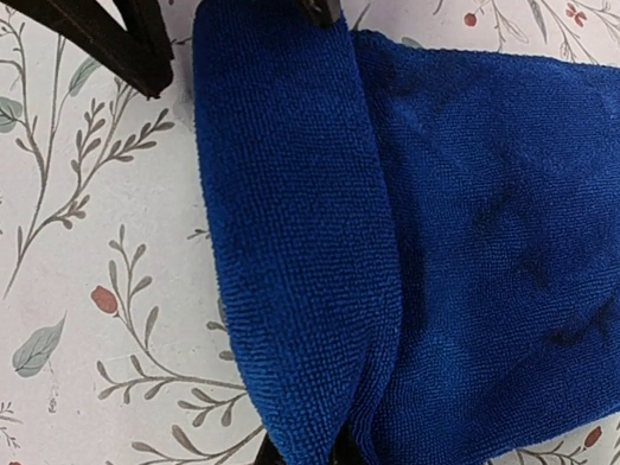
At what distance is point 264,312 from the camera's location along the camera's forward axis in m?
0.078

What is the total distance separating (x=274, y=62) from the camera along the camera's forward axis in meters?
0.092

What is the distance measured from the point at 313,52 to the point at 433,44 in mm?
73

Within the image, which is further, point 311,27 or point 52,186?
point 52,186

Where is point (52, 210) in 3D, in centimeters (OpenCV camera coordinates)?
(-9.1, -0.8, 12.4)

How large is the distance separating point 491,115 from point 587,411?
10.9 centimetres

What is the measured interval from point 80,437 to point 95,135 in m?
0.106

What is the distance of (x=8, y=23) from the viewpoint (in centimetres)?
13.9

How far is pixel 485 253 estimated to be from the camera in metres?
0.119

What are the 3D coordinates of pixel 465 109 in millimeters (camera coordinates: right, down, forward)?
(53, -42, 127)

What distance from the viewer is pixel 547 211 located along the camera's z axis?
122 millimetres

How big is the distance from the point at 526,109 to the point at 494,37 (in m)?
0.041

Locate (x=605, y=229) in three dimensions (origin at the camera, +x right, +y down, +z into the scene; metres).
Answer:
(0.108, -0.001, 0.121)

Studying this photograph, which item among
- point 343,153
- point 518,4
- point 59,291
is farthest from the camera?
point 518,4

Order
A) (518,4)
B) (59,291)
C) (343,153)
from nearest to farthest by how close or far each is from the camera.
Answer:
(343,153)
(59,291)
(518,4)

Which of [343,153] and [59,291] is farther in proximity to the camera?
[59,291]

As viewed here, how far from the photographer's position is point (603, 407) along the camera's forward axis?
0.353 ft

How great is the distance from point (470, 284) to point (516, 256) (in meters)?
0.019

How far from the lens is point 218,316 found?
12.0cm

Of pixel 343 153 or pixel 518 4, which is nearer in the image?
pixel 343 153

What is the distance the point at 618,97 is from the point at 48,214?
23.2 centimetres

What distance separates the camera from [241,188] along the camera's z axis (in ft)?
0.278

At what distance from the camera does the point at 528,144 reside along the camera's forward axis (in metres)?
0.126
